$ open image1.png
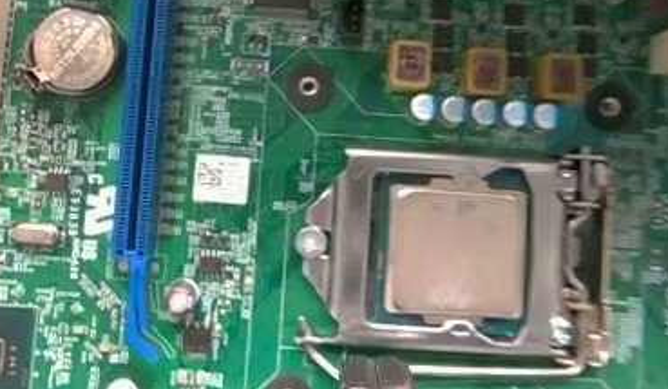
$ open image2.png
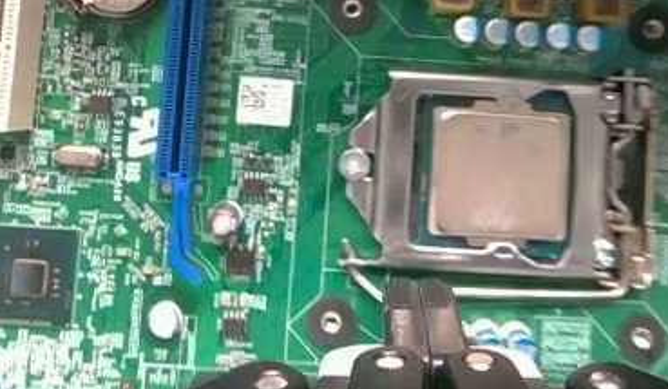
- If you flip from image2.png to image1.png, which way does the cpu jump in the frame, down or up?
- down
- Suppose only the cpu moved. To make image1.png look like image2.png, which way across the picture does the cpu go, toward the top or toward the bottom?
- toward the top
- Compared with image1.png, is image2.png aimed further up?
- no
